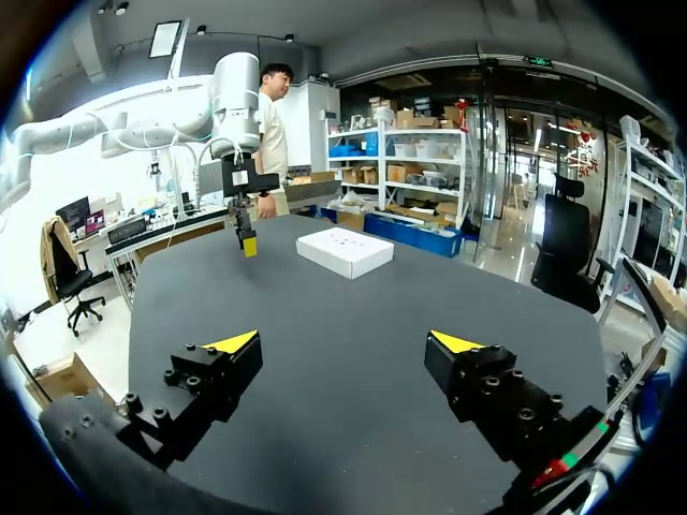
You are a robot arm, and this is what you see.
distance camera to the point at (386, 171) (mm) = 2938
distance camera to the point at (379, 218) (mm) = 2891
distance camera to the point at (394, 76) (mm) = 2925
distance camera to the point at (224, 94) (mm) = 295
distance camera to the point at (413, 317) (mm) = 333
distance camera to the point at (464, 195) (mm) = 2237
